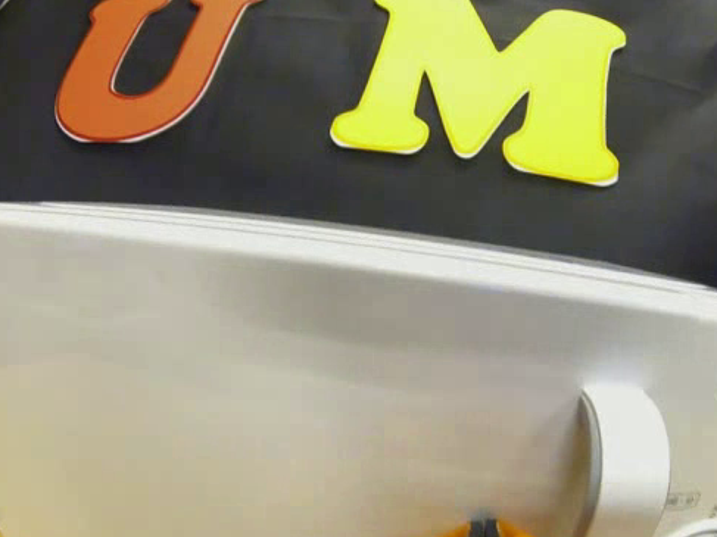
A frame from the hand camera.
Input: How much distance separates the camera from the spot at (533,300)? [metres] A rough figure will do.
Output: 0.11
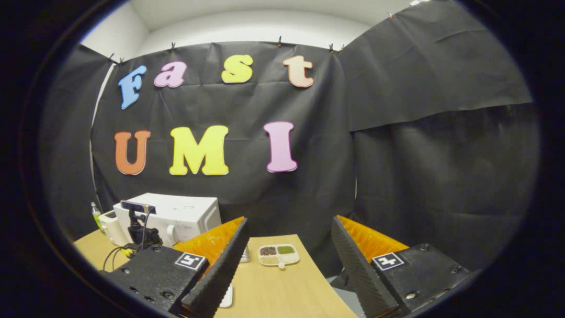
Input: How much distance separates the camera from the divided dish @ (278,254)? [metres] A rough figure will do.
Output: 0.61
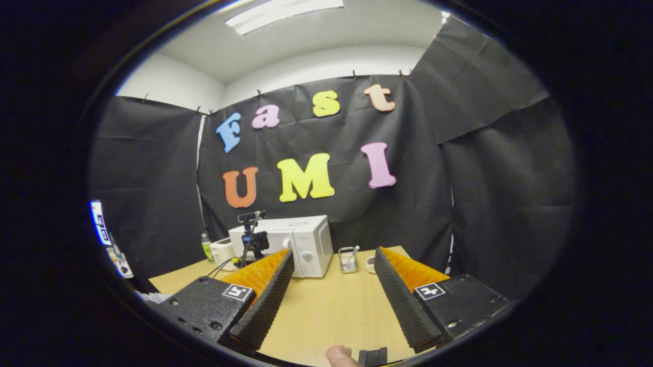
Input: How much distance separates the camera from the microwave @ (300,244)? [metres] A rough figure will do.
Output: 0.58
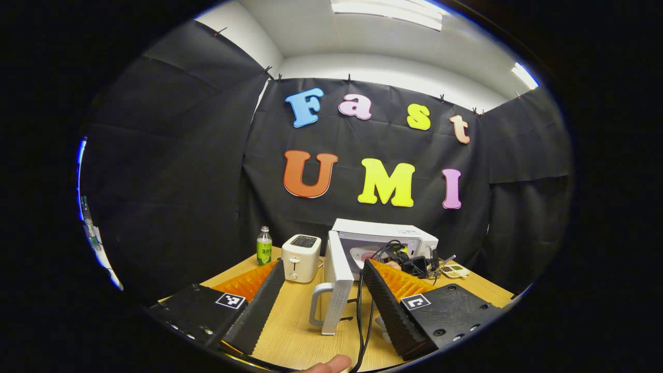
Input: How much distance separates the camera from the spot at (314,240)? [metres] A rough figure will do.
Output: 0.63
